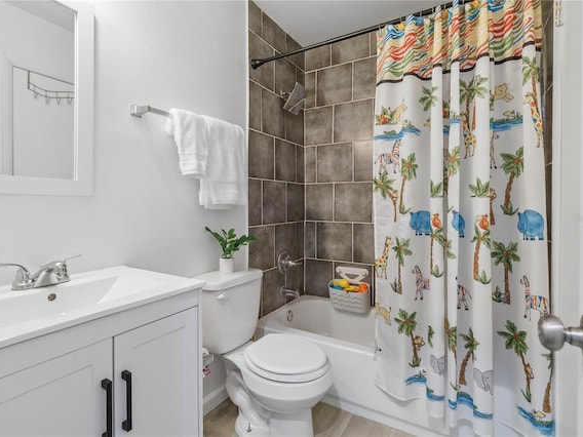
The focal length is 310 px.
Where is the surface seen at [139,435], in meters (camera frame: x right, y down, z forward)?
(-0.45, 0.65, 0.91)

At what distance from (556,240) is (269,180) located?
62.0 inches

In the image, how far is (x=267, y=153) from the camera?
2.19 metres

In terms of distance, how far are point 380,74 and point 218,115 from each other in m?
0.93

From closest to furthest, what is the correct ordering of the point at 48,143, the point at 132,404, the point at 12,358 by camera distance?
the point at 12,358, the point at 132,404, the point at 48,143

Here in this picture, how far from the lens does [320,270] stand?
8.50 feet

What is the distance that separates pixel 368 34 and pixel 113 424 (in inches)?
106

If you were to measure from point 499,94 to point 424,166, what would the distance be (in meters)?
0.43

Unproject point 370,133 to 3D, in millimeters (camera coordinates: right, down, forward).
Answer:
(591, -639, 2361)

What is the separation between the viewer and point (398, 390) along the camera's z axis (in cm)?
159

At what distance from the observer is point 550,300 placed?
1.33 meters

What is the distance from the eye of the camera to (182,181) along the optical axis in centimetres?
158

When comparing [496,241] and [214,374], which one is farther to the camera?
[214,374]

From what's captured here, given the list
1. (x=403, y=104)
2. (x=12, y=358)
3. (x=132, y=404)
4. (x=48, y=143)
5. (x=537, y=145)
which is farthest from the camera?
(x=403, y=104)

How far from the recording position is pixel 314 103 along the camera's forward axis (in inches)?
102

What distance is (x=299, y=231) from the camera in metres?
2.59

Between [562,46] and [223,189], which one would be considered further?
[223,189]

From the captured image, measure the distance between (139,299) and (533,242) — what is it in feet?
4.98

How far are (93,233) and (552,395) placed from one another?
1.97 m

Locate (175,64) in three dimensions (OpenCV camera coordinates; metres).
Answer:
(-0.58, -0.77, 1.54)

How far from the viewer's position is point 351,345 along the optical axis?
5.84 ft

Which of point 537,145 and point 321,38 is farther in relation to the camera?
point 321,38

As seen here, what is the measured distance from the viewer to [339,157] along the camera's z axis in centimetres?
249
